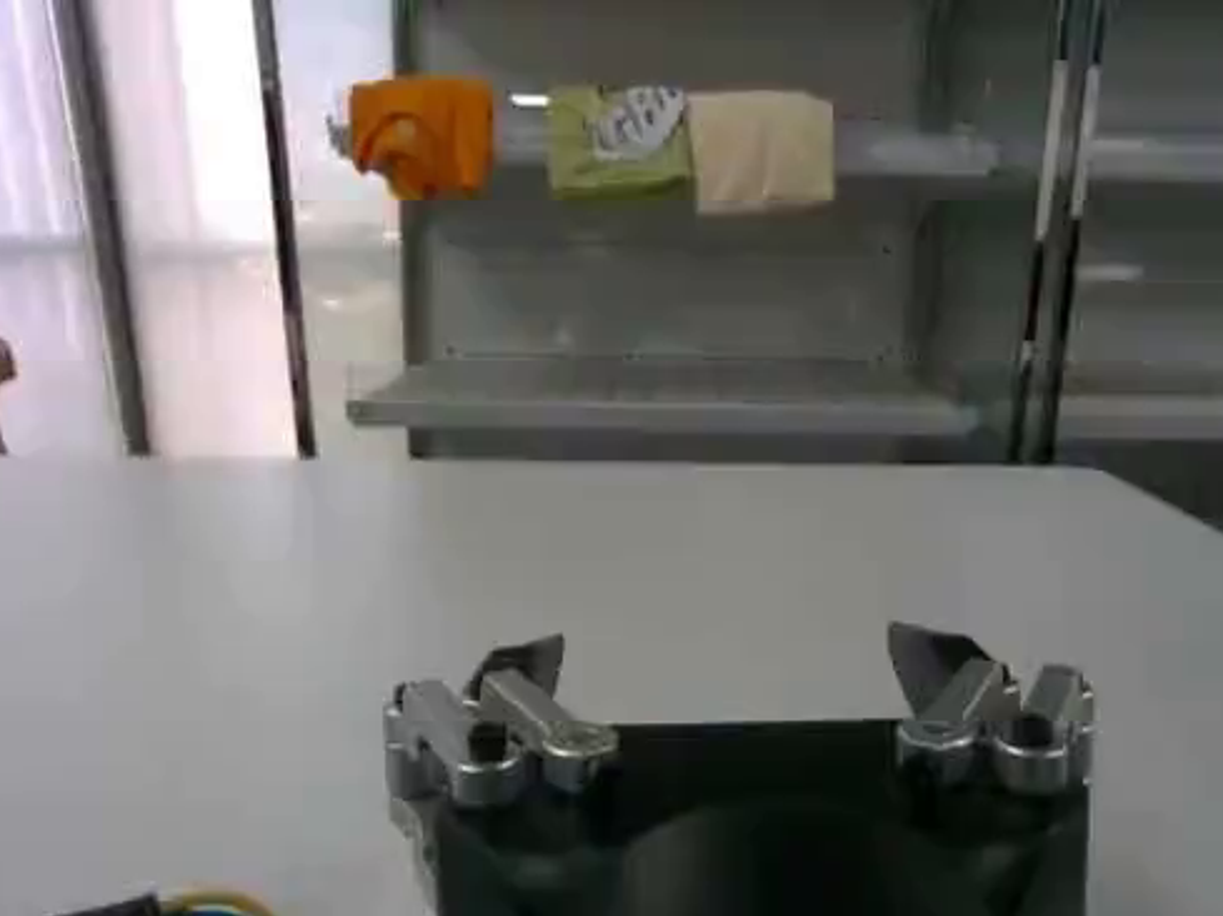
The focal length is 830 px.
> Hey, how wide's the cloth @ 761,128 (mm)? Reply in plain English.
Looks like 187 millimetres.
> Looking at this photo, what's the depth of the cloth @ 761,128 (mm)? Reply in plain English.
The cloth @ 761,128 sits about 1094 millimetres away.
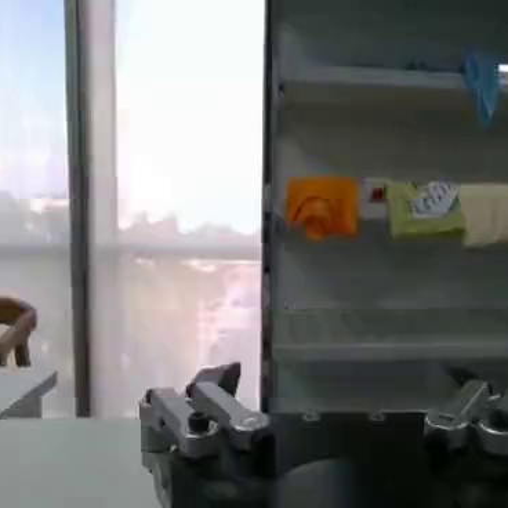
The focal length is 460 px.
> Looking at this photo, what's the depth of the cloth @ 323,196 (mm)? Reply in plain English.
The cloth @ 323,196 sits about 1128 millimetres away.
